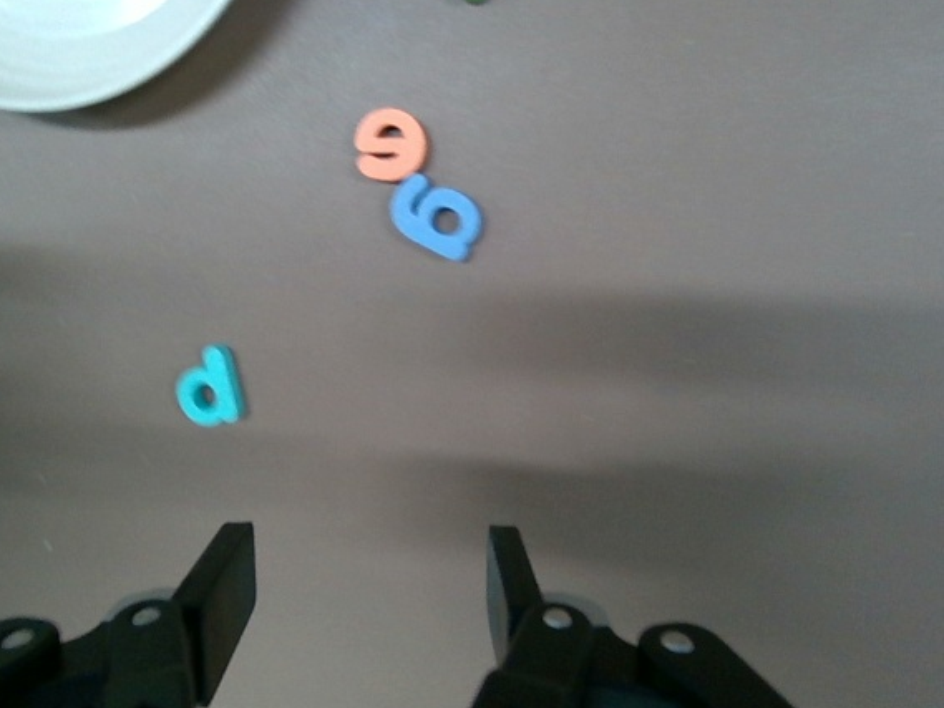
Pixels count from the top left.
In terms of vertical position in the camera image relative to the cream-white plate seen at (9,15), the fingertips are further down.
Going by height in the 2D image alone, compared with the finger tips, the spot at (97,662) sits lower.
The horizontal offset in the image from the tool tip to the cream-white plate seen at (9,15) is 14.7 centimeters to the left.
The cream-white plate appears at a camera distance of 24.7 centimeters.
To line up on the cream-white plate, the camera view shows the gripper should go up.
